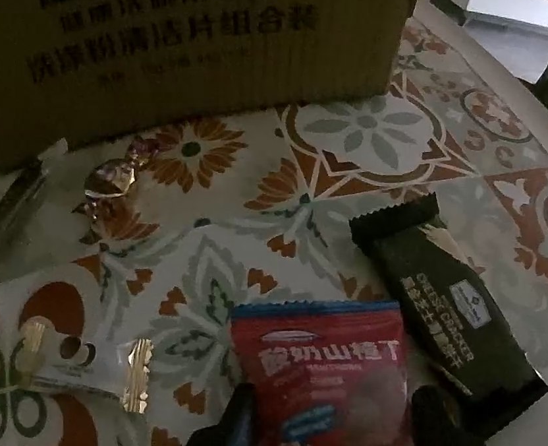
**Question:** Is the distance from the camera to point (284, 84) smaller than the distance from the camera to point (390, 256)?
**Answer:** No

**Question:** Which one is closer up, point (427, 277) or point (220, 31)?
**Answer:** Point (427, 277)

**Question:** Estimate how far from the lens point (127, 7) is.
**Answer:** ~146 mm

